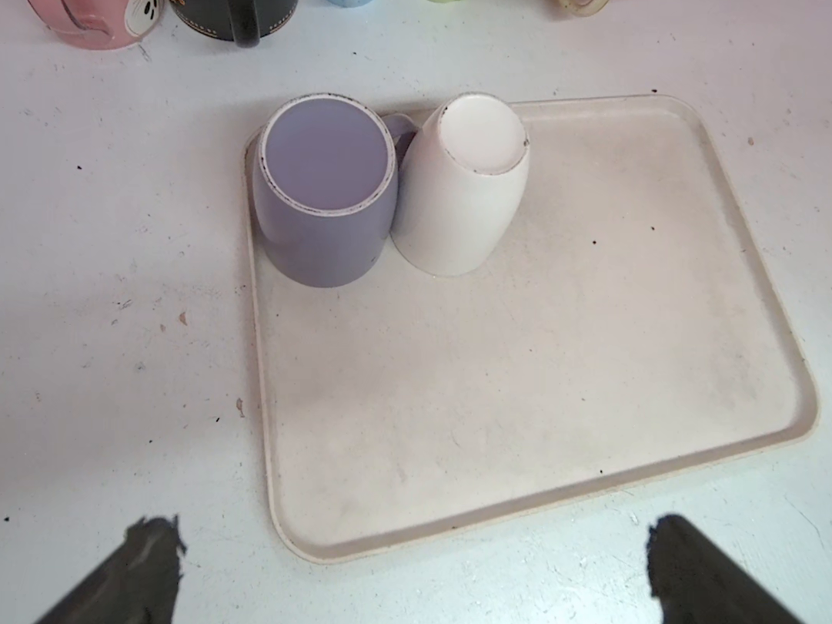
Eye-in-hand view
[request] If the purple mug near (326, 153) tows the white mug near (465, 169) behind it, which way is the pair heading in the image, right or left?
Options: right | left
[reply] left
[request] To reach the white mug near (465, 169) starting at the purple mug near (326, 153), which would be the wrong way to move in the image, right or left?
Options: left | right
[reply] left
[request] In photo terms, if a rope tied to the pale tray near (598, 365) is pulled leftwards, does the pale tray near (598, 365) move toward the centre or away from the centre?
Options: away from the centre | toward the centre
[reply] toward the centre
